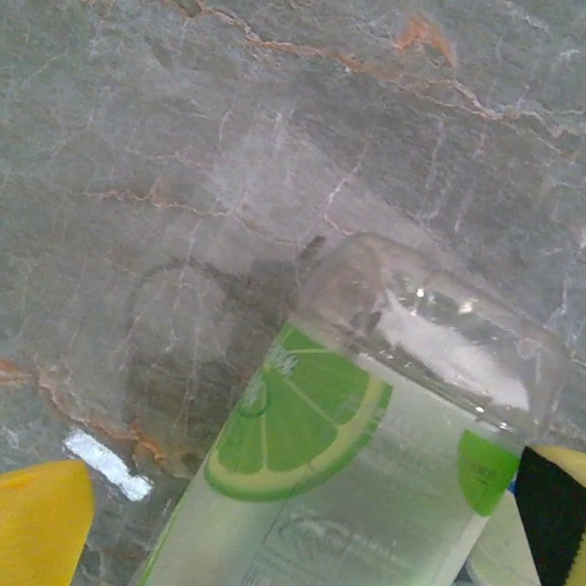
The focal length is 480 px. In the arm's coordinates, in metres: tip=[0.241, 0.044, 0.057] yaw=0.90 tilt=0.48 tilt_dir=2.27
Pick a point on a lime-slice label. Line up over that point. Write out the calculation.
Lime-slice label: pixel (363, 464)
Going straight down, the gripper lands at: (301, 470)
Gap right in the picture ≈ 0.012 m
Gap up in the picture ≈ 0.001 m
Picture right, in the arm's axes = (cos(yaw), sin(yaw)) = (cos(0.90), sin(0.90)) = (0.622, 0.783)
Picture up, in the arm's axes = (-sin(yaw), cos(yaw)) = (-0.783, 0.622)
Move = gap right × picture right + gap up × picture up = 0.012 × (0.622, 0.783) + 0.001 × (-0.783, 0.622) = (0.007, 0.010) m
Goal = tip + move = (0.241, 0.044) + (0.007, 0.010) = (0.248, 0.054) m
Length of the move = √(0.007² + 0.010²) = 0.012 m
Lined up before moving (within 0.02 m)? 0.012 < 0.02, so yes
